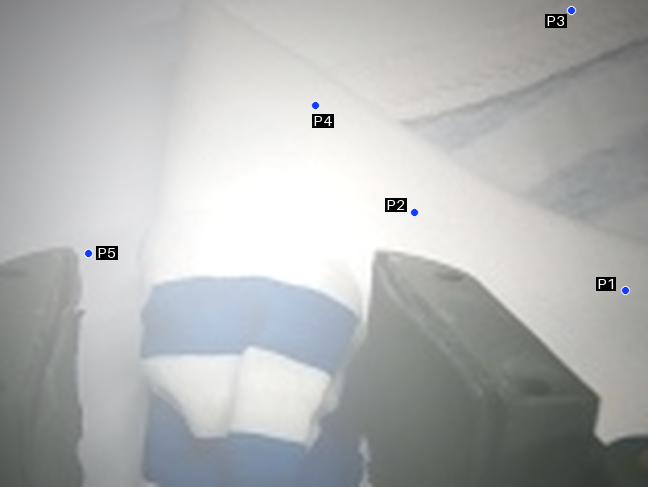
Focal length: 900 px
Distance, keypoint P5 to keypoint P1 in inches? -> They're about 2.8 inches apart.
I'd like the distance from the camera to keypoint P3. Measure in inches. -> It's roughly 5.8 inches from the lens.
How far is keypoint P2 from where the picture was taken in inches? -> About 4.7 inches from the camera.
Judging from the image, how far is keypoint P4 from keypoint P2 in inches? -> Looks like 0.7 inches.
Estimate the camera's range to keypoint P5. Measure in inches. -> The depth is 4.4 inches.
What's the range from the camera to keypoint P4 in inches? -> 4.7 inches, roughly.
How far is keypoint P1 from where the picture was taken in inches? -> The camera is 5.0 inches from keypoint P1.
